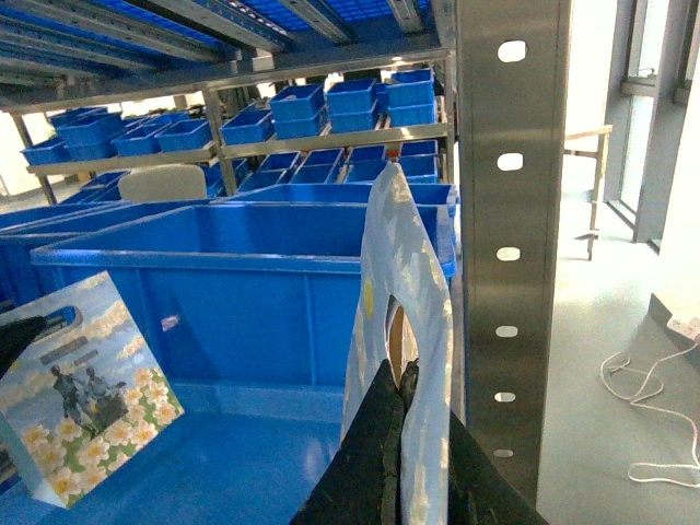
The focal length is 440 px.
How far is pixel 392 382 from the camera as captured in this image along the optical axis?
0.08 metres

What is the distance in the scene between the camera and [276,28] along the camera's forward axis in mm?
860

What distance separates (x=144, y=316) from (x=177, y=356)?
59 millimetres

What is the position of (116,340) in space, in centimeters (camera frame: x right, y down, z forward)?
(-22.2, 6.3, 40.1)

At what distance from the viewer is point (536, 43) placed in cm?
21.6

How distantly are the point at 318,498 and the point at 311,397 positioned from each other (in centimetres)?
42.2

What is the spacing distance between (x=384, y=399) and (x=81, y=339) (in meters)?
0.38

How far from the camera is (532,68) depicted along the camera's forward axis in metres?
0.22

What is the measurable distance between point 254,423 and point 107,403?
14.8cm

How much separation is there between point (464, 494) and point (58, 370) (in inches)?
15.24

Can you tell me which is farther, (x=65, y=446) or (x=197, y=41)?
(x=197, y=41)

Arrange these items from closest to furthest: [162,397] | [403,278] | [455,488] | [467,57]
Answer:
1. [455,488]
2. [403,278]
3. [467,57]
4. [162,397]

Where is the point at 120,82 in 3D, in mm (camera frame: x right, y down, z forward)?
(-537, -429, 983)

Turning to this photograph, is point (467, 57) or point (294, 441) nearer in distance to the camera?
point (467, 57)

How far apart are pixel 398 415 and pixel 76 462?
14.89 inches

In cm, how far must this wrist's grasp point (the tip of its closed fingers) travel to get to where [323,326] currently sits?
36.0

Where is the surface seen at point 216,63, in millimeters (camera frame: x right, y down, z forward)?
(-305, -447, 935)

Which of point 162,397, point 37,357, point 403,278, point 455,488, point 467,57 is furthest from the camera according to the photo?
point 162,397

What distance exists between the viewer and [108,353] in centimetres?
39.2

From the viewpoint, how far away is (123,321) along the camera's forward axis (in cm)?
41.0

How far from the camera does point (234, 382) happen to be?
499mm

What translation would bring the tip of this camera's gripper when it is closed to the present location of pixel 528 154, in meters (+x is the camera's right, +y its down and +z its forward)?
(0.084, -0.087, 0.137)

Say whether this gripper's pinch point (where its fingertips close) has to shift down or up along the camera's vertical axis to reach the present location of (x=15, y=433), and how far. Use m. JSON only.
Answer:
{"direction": "down", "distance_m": 0.096}

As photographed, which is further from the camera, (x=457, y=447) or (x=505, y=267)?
(x=505, y=267)

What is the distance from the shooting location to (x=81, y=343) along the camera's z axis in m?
0.37

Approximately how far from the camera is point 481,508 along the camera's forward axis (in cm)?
6.2

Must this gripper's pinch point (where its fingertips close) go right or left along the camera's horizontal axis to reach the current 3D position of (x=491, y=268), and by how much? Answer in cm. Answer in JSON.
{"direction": "right", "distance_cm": 7.2}
